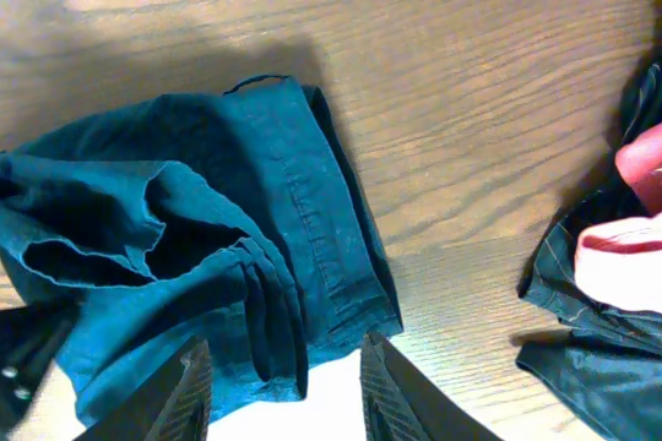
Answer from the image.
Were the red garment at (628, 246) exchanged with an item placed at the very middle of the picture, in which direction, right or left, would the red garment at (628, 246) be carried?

left

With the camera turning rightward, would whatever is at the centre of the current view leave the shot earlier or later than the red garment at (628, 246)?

earlier

